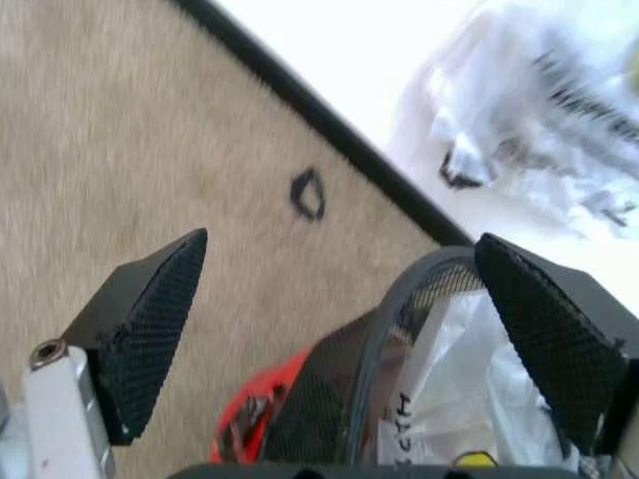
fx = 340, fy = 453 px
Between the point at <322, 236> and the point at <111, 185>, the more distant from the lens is the point at <322, 236>.
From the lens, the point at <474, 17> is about 32 centimeters away.
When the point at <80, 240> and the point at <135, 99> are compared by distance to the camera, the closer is the point at <80, 240>.
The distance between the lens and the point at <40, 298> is 36 centimeters.
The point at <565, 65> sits 31 centimeters from the camera.
